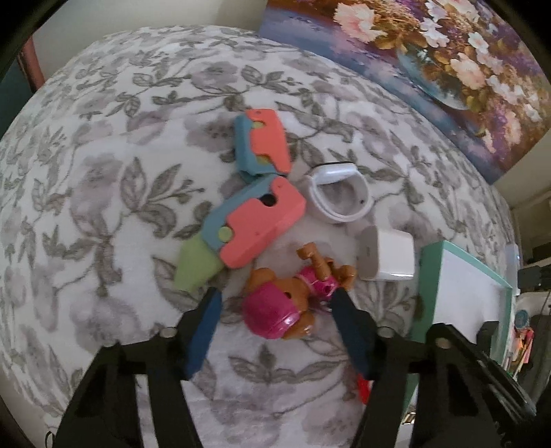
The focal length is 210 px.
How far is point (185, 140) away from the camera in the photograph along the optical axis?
16.1 centimetres

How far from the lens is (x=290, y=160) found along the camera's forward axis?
0.174 metres

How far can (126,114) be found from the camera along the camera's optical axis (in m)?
0.158

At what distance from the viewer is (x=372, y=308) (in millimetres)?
154

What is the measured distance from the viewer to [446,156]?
248 millimetres

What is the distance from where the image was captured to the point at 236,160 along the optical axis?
155 mm

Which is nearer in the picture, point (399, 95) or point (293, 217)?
point (293, 217)

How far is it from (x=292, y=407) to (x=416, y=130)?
38.0 centimetres

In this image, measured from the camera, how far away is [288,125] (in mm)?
186

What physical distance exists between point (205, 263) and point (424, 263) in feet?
0.642

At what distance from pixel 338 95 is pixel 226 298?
26.4 centimetres

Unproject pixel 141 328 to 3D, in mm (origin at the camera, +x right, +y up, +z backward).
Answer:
(-94, -64, -117)

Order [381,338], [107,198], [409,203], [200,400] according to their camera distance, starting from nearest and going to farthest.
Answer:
[381,338]
[200,400]
[107,198]
[409,203]

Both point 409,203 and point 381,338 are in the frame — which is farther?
point 409,203

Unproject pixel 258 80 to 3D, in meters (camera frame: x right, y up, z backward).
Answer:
(-0.019, 0.187, -0.202)

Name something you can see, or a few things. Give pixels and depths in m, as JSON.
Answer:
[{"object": "pink helmet", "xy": [286, 307], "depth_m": 0.106}, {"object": "white wristband", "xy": [339, 193], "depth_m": 0.176}, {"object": "white charger", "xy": [389, 253], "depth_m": 0.141}]

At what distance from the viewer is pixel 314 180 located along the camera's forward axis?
0.472ft

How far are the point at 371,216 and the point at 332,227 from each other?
0.139 ft
